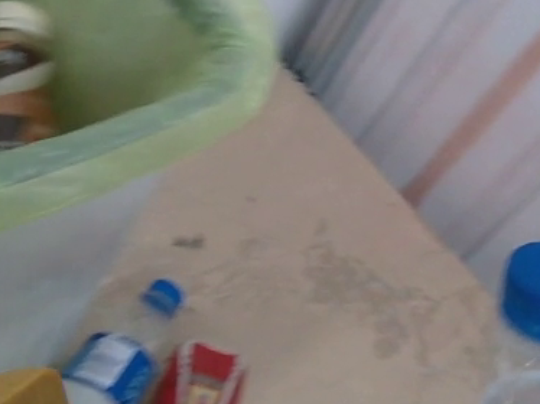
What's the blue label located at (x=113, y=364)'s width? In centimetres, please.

5.3 cm.

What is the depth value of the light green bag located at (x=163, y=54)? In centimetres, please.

27.8 cm.

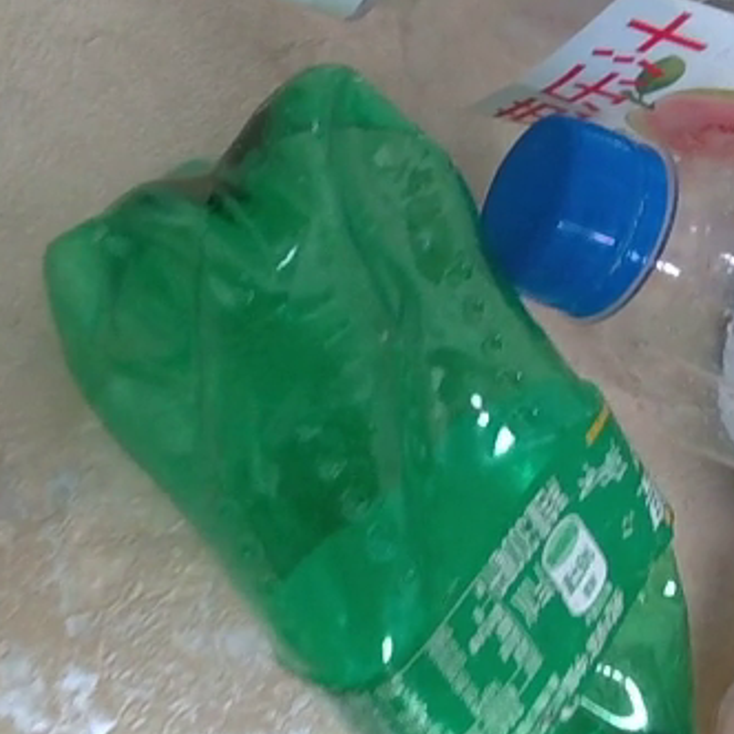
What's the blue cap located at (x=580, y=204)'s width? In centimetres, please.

3.0 cm.

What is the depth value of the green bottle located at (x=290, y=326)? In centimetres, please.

11.1 cm.

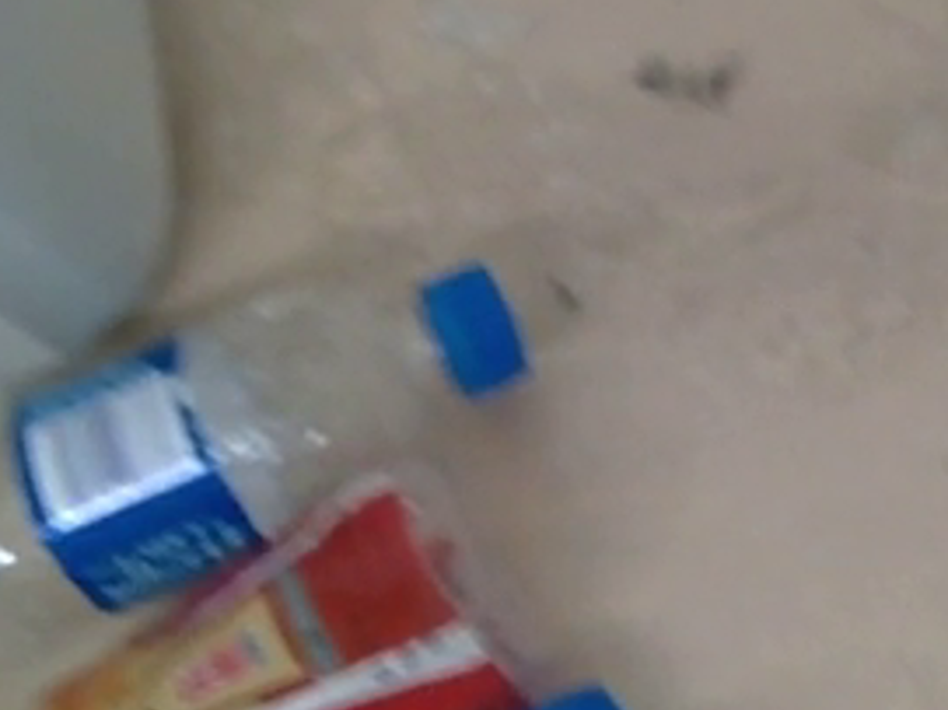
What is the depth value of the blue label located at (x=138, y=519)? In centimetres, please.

30.1 cm.

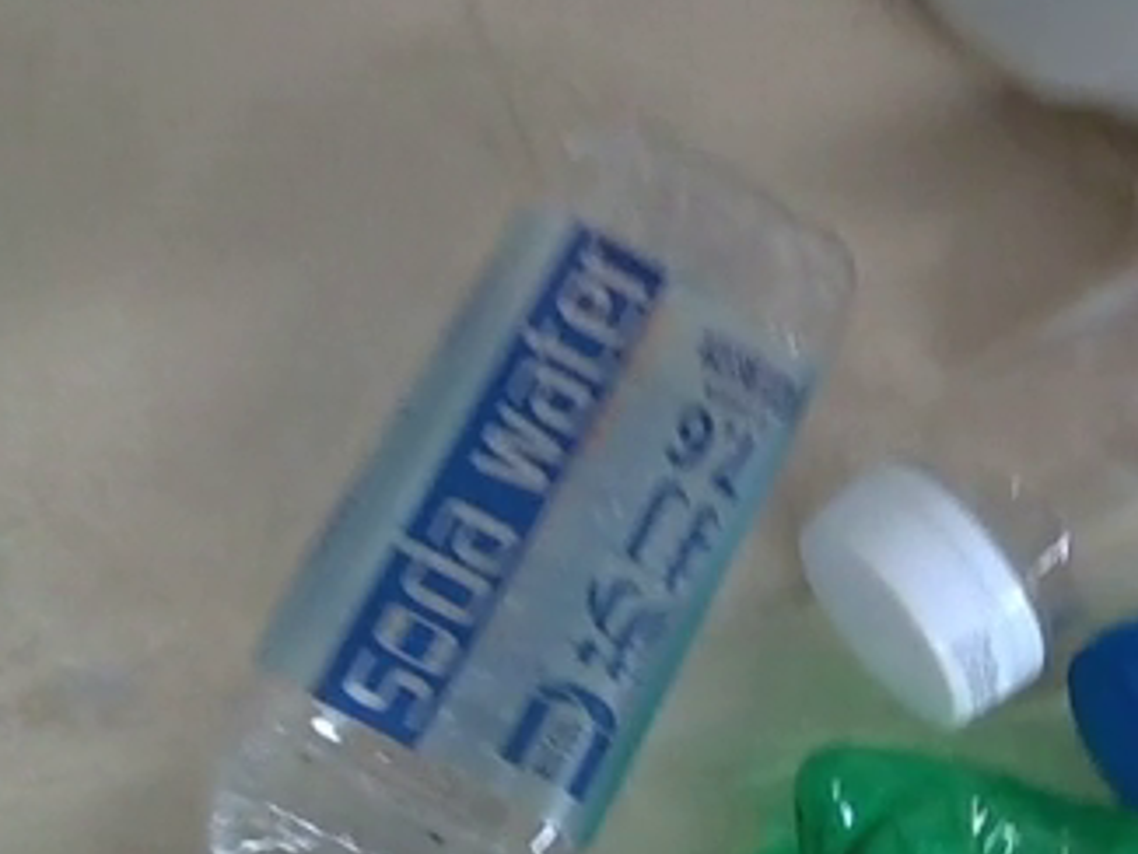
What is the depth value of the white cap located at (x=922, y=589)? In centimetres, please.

20.1 cm.

